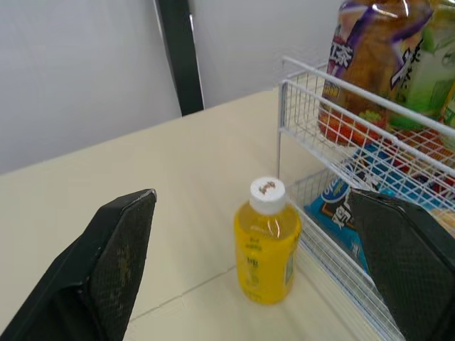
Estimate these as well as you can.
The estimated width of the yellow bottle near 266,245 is 2.2 in.
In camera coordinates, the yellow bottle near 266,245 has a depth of 9.5 in.
